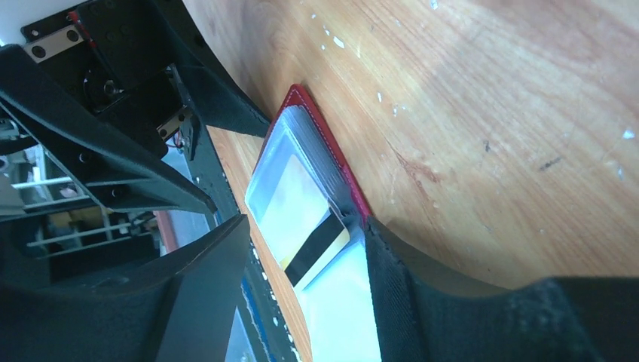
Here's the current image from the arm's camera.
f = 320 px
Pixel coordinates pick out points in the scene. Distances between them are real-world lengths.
The distance from point (81, 78) to point (276, 330) is 250 millimeters.
Checking point (276, 330) against point (81, 78), the farther from the camera turns out to be point (276, 330).
In camera coordinates, point (482, 177) has a depth of 107 millimeters.
Taking depth into account, point (413, 64) and point (426, 277) are 81 millimeters apart.
